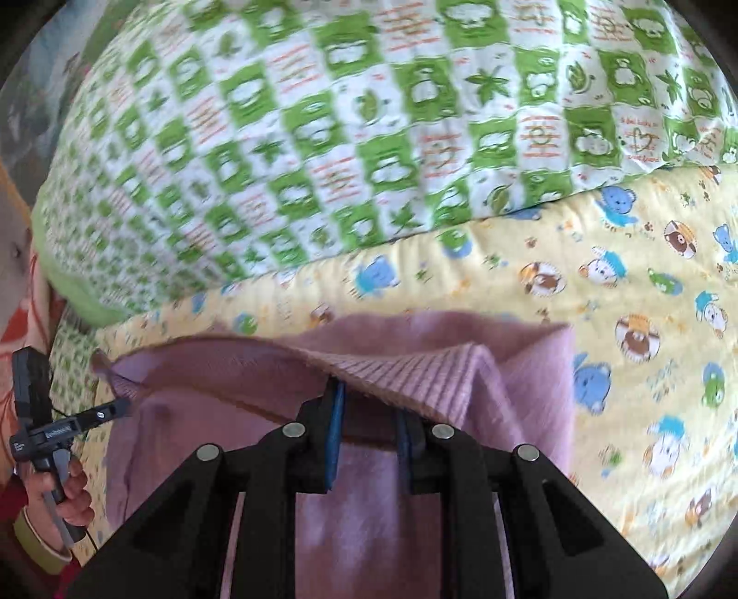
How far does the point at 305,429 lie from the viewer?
0.247ft

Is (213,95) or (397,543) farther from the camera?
(213,95)

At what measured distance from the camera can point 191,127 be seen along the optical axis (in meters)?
0.161

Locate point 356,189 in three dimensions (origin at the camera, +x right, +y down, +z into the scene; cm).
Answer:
(-0.7, -8.6, 20.3)

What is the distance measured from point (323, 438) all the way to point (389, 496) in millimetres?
80

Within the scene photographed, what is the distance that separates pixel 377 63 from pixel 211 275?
28.1 centimetres

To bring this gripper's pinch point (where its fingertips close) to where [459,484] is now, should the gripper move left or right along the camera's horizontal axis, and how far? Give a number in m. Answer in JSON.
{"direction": "right", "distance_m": 0.021}

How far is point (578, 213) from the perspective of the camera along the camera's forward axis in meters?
0.149

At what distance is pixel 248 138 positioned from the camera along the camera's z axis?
17.2 cm

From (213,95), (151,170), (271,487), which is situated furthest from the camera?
(151,170)

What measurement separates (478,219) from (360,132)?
106 mm

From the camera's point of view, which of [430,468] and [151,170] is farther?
[151,170]

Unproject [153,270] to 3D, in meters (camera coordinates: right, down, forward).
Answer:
(-0.288, -0.046, 0.305)

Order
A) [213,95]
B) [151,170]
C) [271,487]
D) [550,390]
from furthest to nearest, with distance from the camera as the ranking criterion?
[151,170] > [213,95] > [550,390] > [271,487]

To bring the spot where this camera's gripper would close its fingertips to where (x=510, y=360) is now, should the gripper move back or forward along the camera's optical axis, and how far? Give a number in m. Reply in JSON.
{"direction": "back", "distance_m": 0.019}

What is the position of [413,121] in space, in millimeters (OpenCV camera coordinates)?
(31, -119, 157)

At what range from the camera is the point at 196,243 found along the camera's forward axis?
0.260 metres

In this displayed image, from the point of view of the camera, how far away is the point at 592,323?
12.5 centimetres

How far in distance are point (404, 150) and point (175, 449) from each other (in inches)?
12.27

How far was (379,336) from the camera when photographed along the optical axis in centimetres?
17.1

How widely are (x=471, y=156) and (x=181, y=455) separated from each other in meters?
0.332

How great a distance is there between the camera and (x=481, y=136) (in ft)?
0.492

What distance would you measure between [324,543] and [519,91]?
0.289 m

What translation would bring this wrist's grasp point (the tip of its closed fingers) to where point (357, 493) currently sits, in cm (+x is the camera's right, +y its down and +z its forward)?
(-0.6, 6.6, 0.0)

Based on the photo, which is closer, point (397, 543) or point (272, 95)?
point (397, 543)

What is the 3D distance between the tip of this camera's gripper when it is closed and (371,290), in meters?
0.102

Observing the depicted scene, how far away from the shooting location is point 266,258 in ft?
0.901
